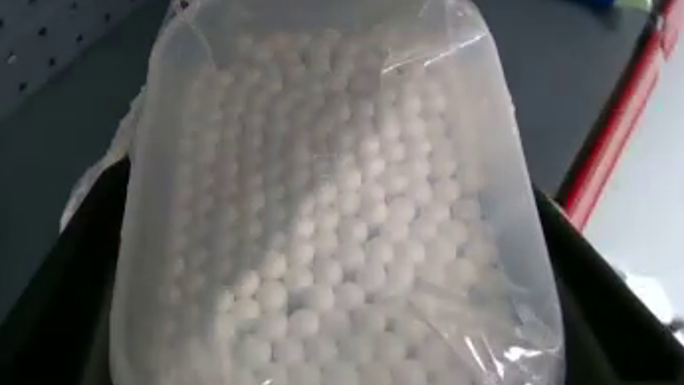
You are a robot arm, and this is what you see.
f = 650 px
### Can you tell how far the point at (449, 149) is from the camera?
Maybe 11.3 centimeters.

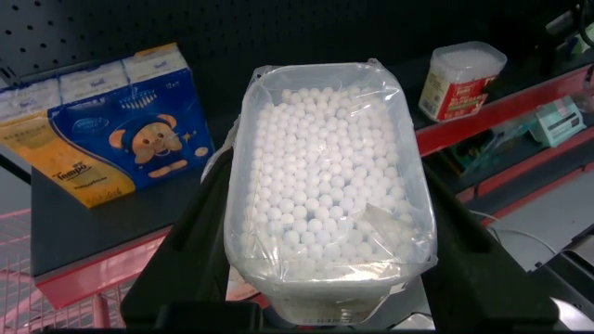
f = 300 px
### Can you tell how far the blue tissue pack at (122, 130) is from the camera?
Maybe 28.3 centimeters.

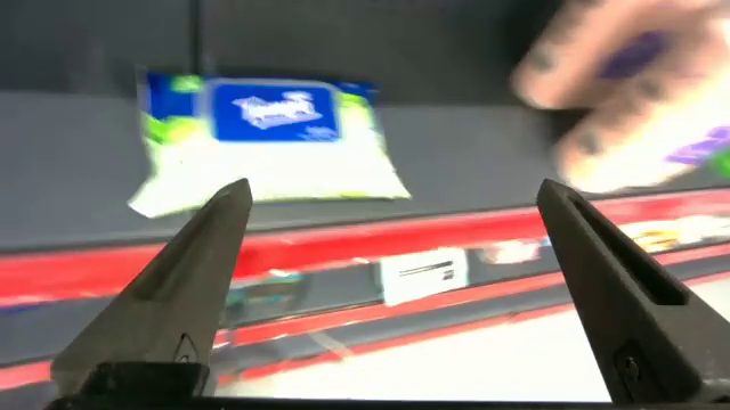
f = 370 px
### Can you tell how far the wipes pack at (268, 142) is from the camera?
Maybe 27.3 centimeters.

